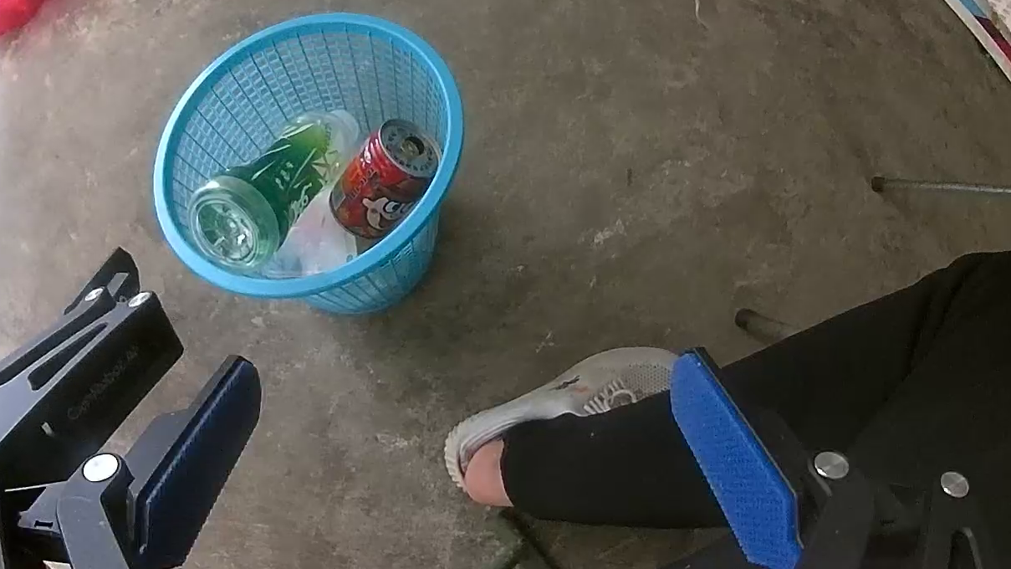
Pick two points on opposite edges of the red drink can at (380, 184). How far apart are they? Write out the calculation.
True size ≈ 10.0 cm
Edges: (347, 229), (421, 131)
Apparent size = sqrt((421 - 347)^2 + (229 - 131)^2) = 123 px
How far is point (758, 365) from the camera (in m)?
0.23
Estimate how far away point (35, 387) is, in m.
0.09
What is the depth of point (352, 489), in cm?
44.9
